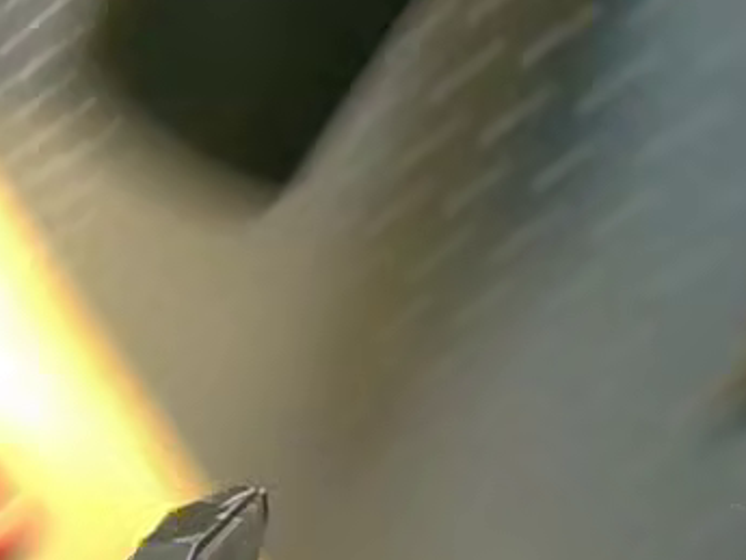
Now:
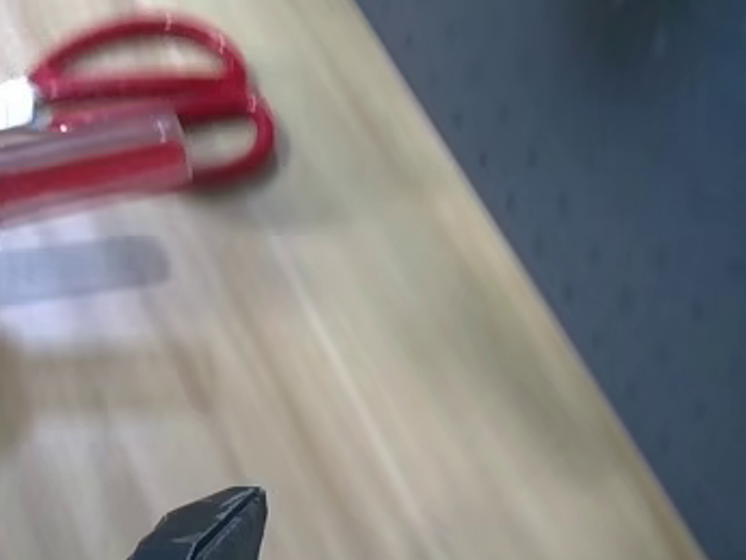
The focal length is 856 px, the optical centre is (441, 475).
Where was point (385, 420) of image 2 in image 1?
out of view
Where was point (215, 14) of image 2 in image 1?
out of view
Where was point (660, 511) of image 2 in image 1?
out of view
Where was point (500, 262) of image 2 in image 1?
out of view
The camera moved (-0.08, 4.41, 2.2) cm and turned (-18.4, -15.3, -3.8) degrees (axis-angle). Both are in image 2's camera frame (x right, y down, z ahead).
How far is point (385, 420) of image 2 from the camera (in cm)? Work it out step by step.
In image 1: out of view, so can't triangulate
Depth: about 30.5 cm
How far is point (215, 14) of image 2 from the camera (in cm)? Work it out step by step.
In image 1: out of view, so can't triangulate
Depth: about 37.8 cm
